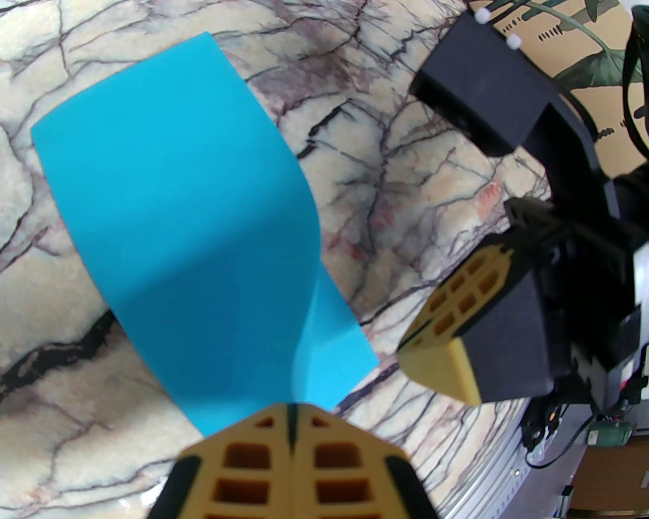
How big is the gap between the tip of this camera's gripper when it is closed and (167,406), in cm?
6.5

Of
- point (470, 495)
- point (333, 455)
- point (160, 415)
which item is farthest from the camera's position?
point (470, 495)

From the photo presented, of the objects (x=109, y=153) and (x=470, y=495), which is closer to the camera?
(x=109, y=153)

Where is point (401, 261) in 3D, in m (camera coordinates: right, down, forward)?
(0.065, 0.007, 0.198)

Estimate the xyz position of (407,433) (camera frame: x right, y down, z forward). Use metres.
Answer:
(0.072, 0.116, 0.182)

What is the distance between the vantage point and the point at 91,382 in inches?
4.47

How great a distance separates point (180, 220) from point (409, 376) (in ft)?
0.391

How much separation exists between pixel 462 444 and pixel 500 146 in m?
0.229

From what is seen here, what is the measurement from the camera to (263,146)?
0.539 ft

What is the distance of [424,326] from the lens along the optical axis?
0.129 m

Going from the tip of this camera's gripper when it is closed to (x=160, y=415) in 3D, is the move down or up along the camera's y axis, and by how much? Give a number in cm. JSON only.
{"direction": "down", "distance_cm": 2.6}

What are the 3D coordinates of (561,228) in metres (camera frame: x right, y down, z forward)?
(0.094, -0.008, 0.089)

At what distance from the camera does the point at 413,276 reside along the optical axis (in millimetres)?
200

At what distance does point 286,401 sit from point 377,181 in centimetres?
13.5

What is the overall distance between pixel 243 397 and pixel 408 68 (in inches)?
10.60

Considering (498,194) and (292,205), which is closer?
(292,205)

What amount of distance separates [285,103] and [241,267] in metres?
0.096

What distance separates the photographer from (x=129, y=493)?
108 mm

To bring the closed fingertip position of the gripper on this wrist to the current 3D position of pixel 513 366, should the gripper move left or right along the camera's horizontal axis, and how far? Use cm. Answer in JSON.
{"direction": "right", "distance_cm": 8.5}

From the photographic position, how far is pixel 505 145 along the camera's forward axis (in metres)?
0.086

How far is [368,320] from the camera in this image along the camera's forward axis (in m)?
0.180

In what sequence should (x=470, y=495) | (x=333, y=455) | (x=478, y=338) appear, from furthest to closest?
(x=470, y=495) > (x=478, y=338) > (x=333, y=455)

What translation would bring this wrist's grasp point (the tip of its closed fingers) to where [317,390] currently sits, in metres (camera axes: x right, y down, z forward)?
(0.017, 0.024, 0.068)

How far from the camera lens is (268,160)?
0.539 feet

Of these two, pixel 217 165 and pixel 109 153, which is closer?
pixel 109 153

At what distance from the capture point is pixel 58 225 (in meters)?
0.117

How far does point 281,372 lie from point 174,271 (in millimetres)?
67
